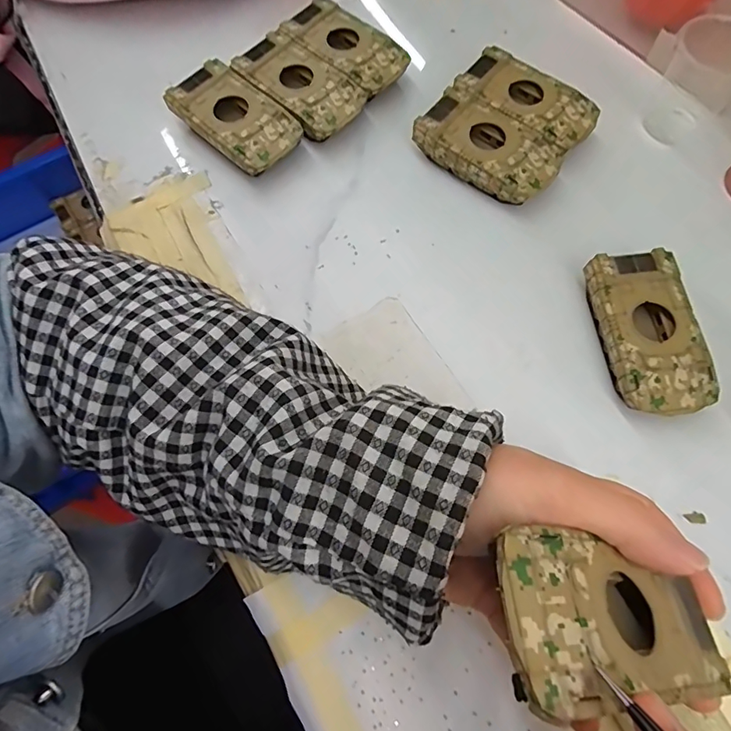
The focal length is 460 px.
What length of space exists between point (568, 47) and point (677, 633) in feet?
1.398

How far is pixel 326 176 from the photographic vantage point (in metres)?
0.330

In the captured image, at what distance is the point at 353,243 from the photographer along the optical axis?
1.019 feet

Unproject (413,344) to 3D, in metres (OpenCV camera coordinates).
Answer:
(0.030, -0.013, 0.286)

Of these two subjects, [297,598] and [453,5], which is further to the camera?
[453,5]

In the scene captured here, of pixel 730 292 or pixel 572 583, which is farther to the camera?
pixel 730 292

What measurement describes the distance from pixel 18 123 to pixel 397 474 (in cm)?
82.1

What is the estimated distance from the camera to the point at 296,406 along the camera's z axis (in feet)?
0.589

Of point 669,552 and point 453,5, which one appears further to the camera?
point 453,5

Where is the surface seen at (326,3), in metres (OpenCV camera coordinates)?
(-0.029, -0.276, 0.351)

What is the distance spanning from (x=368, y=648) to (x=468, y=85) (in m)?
0.359

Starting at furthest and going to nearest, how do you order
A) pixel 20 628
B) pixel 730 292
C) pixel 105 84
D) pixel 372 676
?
pixel 105 84
pixel 730 292
pixel 372 676
pixel 20 628

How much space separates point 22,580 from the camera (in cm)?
18.8

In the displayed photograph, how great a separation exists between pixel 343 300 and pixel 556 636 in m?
0.215

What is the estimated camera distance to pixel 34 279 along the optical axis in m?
0.212

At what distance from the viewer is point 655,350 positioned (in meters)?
0.256

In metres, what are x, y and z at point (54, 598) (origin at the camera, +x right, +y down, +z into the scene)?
(-0.136, 0.102, 0.202)

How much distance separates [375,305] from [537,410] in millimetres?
117

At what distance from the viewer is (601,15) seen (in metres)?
0.394

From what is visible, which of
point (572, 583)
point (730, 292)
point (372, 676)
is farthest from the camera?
point (730, 292)

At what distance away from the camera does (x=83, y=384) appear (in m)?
0.199

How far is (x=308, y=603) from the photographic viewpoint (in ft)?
0.767

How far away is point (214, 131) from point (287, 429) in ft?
0.794
